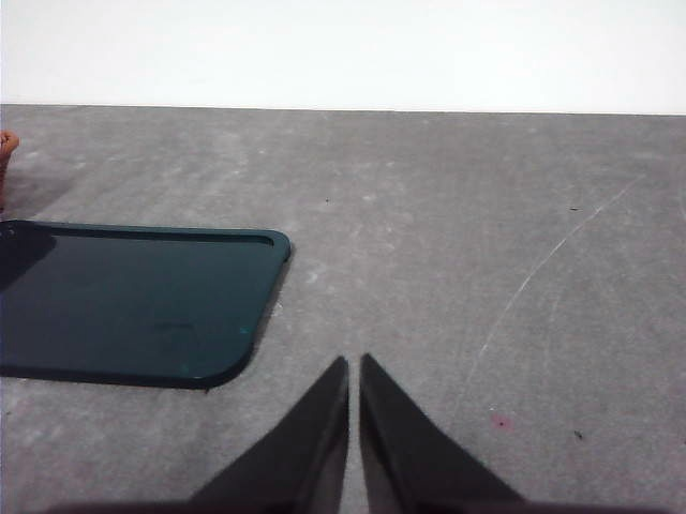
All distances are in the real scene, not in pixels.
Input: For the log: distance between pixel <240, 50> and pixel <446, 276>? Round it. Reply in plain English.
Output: About 0.48 meters apart.
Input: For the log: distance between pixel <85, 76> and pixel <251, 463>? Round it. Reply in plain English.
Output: About 0.79 meters apart.
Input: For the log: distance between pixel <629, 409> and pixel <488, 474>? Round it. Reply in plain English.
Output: About 0.22 meters apart.
